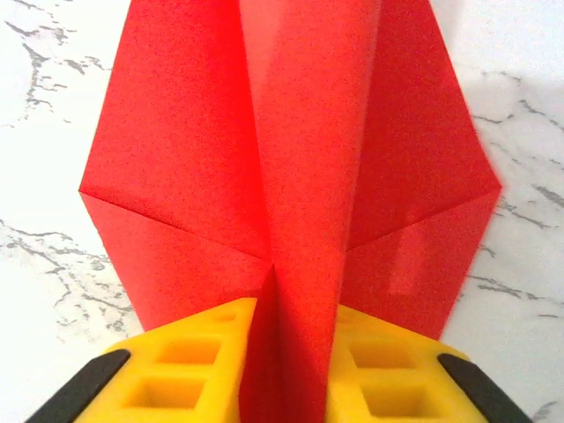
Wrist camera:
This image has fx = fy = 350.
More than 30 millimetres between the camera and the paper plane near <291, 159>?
yes
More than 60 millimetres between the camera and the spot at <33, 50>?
yes
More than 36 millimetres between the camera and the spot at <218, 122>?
yes
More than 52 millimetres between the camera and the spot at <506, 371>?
yes
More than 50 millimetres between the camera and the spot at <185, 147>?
yes
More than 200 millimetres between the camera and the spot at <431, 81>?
no
